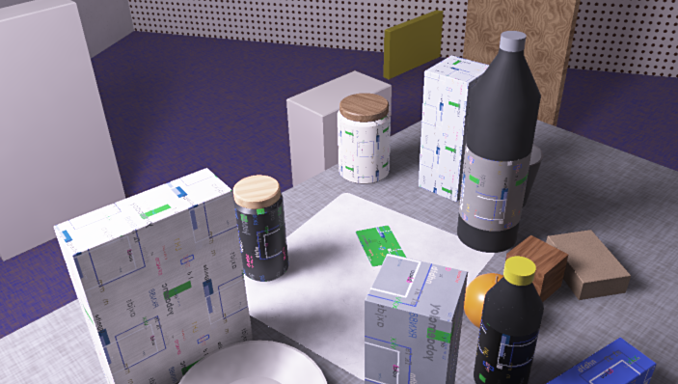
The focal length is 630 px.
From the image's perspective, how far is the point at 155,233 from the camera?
2.059ft

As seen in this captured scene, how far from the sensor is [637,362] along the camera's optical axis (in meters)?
0.71

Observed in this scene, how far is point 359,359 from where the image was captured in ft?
2.51

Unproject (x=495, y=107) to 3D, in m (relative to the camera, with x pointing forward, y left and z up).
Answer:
(0.797, -0.196, 0.106)

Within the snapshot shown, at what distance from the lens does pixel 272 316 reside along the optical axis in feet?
2.71

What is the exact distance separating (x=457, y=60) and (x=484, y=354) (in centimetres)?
47.7

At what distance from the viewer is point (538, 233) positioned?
0.96 m

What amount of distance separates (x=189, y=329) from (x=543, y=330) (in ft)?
1.42

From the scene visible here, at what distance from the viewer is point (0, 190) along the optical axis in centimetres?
220.8

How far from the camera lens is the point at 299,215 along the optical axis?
1.01 meters

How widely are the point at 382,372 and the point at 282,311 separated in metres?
0.27

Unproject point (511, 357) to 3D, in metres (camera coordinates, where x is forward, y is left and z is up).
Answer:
(0.675, -0.182, -0.175)

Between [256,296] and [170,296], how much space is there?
196 mm

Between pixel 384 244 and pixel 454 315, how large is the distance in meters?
0.41

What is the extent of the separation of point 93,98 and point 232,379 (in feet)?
6.06

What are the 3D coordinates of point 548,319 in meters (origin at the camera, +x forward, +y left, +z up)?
(0.814, -0.266, -0.163)

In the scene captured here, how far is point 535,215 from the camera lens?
3.269ft

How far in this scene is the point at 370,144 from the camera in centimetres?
103.0
